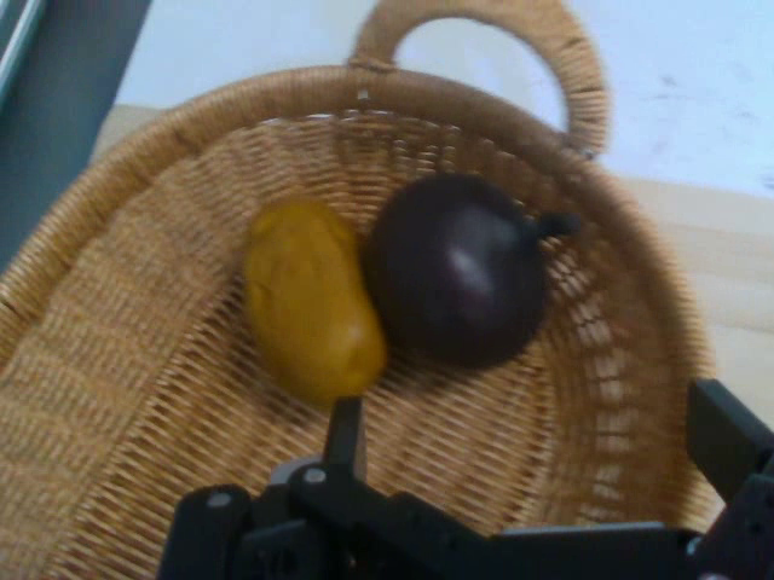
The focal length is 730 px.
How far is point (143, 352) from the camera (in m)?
0.33
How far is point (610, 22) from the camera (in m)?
0.42
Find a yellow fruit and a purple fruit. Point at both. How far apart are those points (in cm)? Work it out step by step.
Yellow fruit: pixel (308, 303), depth ≈ 28.1 cm
Purple fruit: pixel (458, 272), depth ≈ 27.0 cm
Gap across the image ≈ 5.8 cm
Depth gap = 28.1 - 27.0 = 1.1 cm
Total distance = √(gap across the image² + depth gap²) = √(5.8² + 1.1²) = 5.9 cm
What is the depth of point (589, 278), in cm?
31.1
